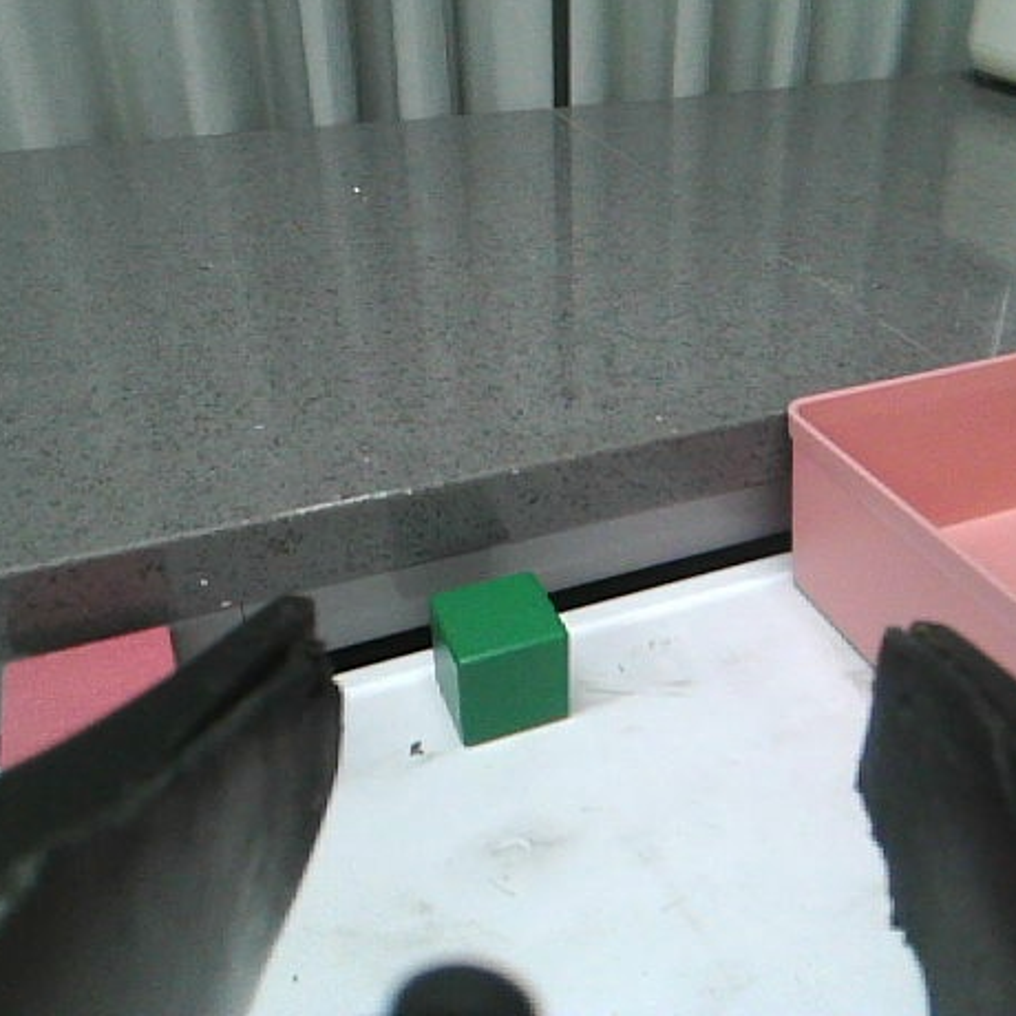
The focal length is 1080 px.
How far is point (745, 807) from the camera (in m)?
0.436
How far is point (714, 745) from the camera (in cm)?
46.5
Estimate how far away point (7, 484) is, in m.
0.462
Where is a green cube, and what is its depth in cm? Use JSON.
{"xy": [500, 635], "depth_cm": 45.0}
